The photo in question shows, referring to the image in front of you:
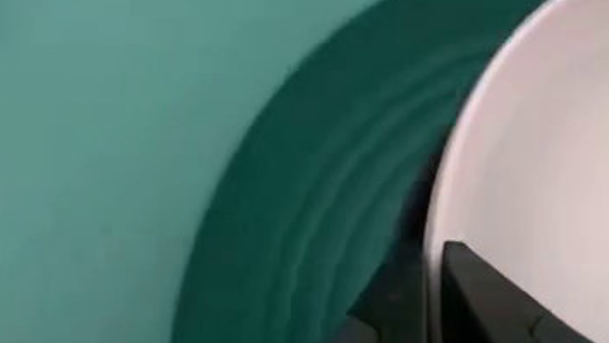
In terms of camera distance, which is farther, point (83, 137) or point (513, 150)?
point (83, 137)

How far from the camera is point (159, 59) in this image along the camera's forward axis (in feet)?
0.60

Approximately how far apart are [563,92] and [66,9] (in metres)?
0.16

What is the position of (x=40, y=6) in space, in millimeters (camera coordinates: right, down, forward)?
(-84, -53, 193)

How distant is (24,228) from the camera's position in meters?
0.16

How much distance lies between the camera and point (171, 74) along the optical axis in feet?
0.60

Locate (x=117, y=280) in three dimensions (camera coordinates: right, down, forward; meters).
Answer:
(-0.049, 0.029, 0.155)

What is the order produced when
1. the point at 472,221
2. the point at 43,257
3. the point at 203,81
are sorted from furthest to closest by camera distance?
the point at 203,81
the point at 43,257
the point at 472,221

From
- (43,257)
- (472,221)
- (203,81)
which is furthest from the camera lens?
(203,81)

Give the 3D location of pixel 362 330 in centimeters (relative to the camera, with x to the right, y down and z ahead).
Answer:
(0.7, 2.0, 6.9)

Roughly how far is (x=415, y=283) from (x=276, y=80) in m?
0.11

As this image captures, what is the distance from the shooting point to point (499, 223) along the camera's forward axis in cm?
11.7

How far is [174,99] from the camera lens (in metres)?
0.18

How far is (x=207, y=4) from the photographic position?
0.19 metres

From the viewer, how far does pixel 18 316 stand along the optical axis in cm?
15.1

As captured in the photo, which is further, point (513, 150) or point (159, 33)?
point (159, 33)

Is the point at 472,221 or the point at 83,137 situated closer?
the point at 472,221

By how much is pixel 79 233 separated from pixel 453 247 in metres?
0.11

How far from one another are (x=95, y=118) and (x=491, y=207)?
0.12m

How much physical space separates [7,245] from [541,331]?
14.2cm

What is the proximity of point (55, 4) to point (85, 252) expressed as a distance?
86mm

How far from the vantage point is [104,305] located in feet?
0.50

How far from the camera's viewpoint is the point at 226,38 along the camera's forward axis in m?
0.19
